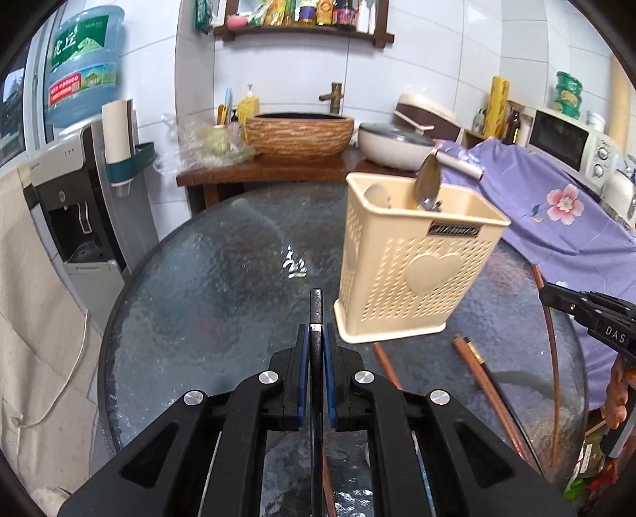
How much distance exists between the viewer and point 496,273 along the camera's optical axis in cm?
36.6

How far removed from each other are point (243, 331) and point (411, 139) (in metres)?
0.74

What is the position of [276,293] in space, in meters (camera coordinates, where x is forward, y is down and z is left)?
(0.300, 0.032, 0.052)

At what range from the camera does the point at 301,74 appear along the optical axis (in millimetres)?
823

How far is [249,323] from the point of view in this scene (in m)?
0.26

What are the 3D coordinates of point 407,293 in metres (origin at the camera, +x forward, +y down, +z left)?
(0.209, 0.023, -0.081)

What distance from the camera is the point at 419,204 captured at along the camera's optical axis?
20.9 cm

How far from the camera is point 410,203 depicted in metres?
0.22

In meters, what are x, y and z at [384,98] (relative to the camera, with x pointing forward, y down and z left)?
(0.914, -0.797, -0.316)

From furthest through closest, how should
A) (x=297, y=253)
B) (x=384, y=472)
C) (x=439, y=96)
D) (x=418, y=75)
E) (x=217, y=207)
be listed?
(x=439, y=96), (x=418, y=75), (x=217, y=207), (x=297, y=253), (x=384, y=472)

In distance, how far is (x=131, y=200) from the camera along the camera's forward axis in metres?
0.60

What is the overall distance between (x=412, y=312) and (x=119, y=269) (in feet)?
2.57

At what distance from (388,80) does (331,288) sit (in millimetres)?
1091

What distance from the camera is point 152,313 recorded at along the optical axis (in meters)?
0.25

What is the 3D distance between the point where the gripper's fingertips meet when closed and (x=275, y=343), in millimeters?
131

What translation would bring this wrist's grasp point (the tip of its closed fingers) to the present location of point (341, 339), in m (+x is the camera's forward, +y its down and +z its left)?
(0.124, 0.043, -0.026)

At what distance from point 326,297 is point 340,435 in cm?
16.7

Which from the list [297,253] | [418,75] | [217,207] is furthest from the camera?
[418,75]

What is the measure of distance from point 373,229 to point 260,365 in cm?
16.7

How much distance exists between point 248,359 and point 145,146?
0.73 meters

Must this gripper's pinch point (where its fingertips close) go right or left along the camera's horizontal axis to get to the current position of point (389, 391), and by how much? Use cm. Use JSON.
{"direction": "right", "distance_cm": 2.2}

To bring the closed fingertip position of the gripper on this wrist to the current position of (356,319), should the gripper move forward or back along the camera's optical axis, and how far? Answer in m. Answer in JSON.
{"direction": "forward", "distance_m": 0.097}

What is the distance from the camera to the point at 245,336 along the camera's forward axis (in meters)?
0.25

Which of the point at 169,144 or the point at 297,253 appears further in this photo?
the point at 169,144

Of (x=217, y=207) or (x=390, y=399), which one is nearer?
(x=390, y=399)

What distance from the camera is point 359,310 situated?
0.718ft
